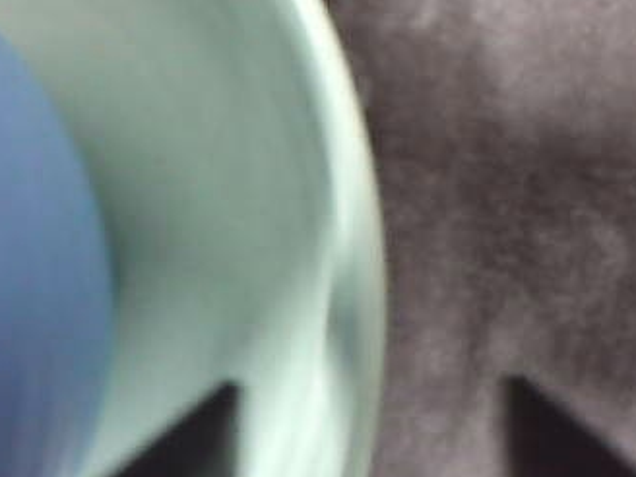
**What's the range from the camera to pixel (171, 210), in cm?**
15.3 centimetres.

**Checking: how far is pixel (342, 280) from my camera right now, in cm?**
13.5 centimetres.

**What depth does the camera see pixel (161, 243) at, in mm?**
154 millimetres.

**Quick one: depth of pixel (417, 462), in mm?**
143 millimetres.

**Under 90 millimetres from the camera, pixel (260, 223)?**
No.

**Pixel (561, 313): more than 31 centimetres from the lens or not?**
No.

